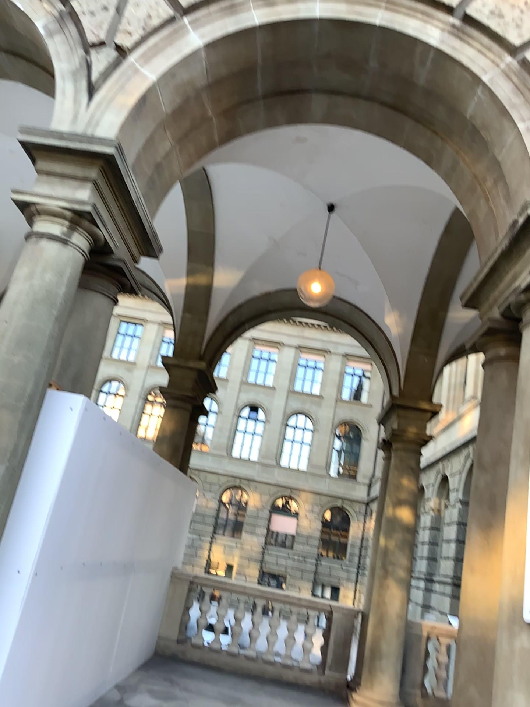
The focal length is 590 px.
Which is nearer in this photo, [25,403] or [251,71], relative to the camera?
[25,403]

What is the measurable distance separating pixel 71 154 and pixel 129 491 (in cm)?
265

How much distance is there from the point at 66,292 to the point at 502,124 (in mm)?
2905

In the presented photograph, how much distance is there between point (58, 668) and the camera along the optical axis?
381 centimetres

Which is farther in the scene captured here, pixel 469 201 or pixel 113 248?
pixel 469 201

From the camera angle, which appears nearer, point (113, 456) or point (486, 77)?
point (486, 77)

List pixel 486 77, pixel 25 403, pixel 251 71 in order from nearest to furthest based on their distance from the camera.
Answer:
pixel 25 403, pixel 486 77, pixel 251 71

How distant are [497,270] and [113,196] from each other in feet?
8.37

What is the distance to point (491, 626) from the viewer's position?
10.1 ft

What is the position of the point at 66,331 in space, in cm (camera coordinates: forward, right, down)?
(370, -125, -9)

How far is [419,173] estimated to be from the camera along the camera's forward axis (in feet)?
15.6

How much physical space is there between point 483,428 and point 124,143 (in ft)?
10.0

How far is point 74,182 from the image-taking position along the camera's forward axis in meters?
3.60

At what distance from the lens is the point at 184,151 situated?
4578mm

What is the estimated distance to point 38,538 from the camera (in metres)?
3.22

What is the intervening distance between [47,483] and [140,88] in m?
2.52

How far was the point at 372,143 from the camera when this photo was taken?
4.77 meters

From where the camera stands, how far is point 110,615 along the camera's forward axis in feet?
15.9

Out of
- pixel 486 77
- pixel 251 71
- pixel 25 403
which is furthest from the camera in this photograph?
pixel 251 71

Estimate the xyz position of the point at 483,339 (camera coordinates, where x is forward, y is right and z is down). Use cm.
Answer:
(402, 150, -4)

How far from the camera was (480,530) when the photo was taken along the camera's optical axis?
369 cm

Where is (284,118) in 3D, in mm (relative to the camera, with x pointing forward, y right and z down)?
(4754, 164, -1840)

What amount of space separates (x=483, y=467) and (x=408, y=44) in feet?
9.10
